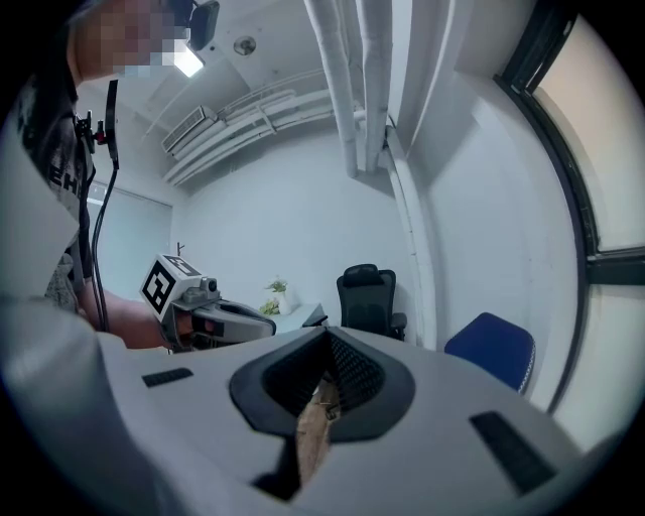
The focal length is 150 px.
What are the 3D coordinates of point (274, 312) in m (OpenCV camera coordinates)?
(-0.443, 0.499, 1.240)

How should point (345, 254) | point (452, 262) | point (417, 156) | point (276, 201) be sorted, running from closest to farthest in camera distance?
point (452, 262)
point (417, 156)
point (345, 254)
point (276, 201)

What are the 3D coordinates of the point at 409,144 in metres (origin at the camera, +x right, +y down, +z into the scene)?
(0.677, -0.896, 0.969)

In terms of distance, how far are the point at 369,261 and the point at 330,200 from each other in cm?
73.1

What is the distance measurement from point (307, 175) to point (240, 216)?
0.99 m

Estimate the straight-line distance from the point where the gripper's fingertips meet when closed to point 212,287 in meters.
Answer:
0.20

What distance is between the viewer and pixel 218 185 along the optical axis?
191.4cm

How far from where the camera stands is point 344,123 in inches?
31.34

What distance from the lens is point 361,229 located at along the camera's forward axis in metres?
1.42

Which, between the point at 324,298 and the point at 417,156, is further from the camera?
the point at 324,298

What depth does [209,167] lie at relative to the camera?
2021 mm

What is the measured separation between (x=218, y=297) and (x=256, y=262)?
1572mm

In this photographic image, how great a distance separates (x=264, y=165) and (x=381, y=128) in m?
1.51

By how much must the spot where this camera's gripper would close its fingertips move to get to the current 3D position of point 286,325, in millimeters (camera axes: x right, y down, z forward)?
(-260, 425, 871)

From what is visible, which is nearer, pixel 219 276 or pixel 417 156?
pixel 417 156

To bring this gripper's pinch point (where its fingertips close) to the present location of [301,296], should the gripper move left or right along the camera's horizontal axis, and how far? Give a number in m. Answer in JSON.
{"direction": "left", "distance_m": 0.235}

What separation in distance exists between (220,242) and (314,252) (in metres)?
1.37

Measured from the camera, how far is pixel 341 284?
131.5 cm

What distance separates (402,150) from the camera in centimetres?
84.5

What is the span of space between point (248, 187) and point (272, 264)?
107.7cm

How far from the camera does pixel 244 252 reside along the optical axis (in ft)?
5.61

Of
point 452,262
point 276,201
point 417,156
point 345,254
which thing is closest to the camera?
point 452,262

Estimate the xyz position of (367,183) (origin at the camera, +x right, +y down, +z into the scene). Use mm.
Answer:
(422, -725, 1420)

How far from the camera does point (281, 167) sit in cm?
165.8

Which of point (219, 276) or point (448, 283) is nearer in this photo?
point (448, 283)

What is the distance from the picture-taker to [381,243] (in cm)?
137.0

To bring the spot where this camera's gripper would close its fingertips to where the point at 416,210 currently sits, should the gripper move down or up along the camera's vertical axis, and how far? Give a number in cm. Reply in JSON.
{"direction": "up", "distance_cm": 32.9}
